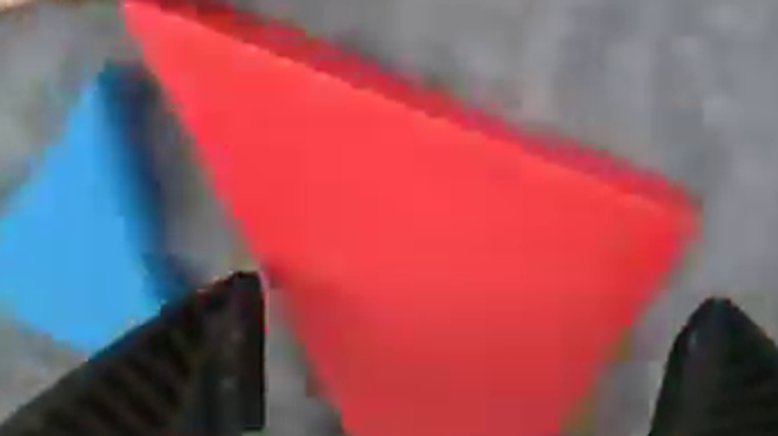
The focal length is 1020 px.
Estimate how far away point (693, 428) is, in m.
0.101
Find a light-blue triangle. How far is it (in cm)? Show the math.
Location: (71, 263)
Edge pixels: (32, 173), (171, 267)
Span in pixels = sqrt((171 - 32)**2 + (267 - 173)**2) = 168 px
Physical span ~ 2.2 cm
Depth = focal length * physical span / span in pixels = 1020 * 2.2 / 168 = 13.4 cm
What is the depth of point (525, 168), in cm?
11.7
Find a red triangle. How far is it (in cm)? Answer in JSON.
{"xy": [464, 267], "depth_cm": 12.2}
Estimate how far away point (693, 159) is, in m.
0.126
